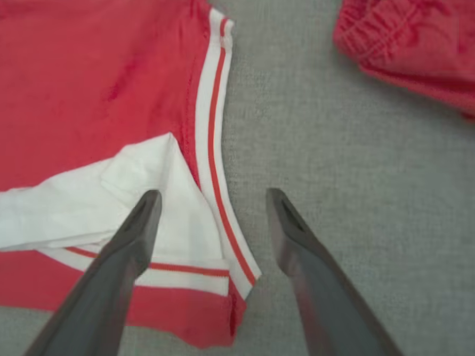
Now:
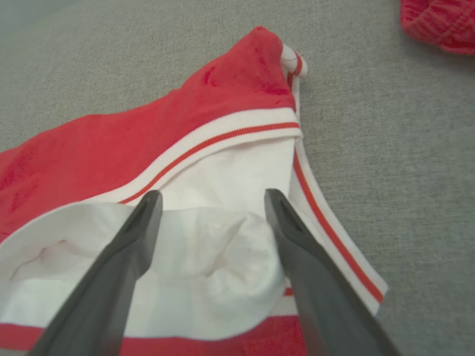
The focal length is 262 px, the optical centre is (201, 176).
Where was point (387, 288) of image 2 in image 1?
[261, 272]
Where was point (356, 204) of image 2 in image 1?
[255, 201]
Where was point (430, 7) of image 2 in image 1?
[355, 26]
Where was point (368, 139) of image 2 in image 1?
[278, 143]
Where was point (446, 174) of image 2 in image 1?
[332, 185]
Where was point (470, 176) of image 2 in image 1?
[350, 190]
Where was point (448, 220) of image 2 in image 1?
[322, 224]
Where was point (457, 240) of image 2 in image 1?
[325, 241]
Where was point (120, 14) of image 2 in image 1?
out of view
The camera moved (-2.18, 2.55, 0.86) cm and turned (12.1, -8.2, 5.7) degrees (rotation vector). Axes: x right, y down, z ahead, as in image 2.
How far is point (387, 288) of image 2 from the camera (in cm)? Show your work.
Match in image 1: (261, 272)
Lens distortion: too large to triangulate
Depth ≈ 10.9 cm
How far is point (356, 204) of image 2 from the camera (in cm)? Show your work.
Match in image 1: (255, 201)
Lens distortion: small
Without the rotation = (255, 201) rotated by (-12.1, 8.2, -5.7) degrees = (304, 253)
Shift in x = 304 - 356 = -52 px
Pixels from centre = 304 - 201 = 103 px
Depth = (focal length × move right - pixels from centre × move ahead) / shift = (262 × (-2.18) - 103 × 0.86) / (-52) = (-571.16 - 88.58) / (-52) = -659.74 / (-52) = 12.7 cm
